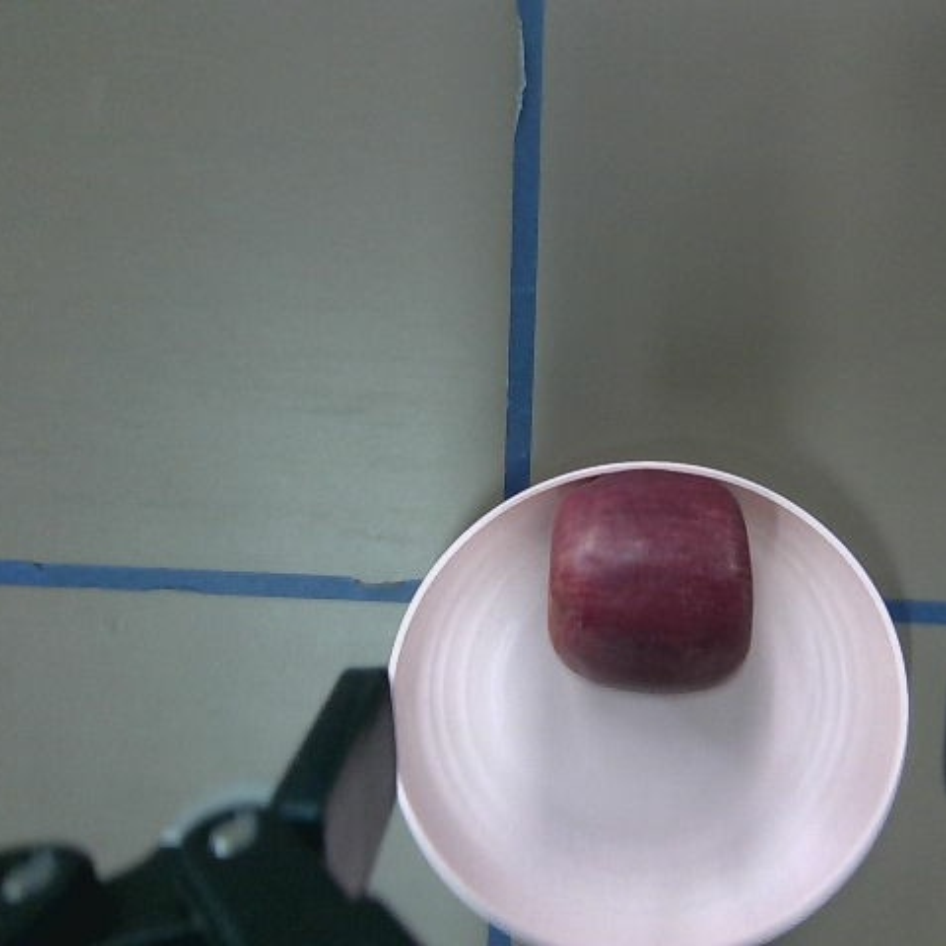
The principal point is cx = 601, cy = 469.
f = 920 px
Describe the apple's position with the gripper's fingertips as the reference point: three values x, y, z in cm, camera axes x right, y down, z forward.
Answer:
(0.4, -1.5, 13.1)
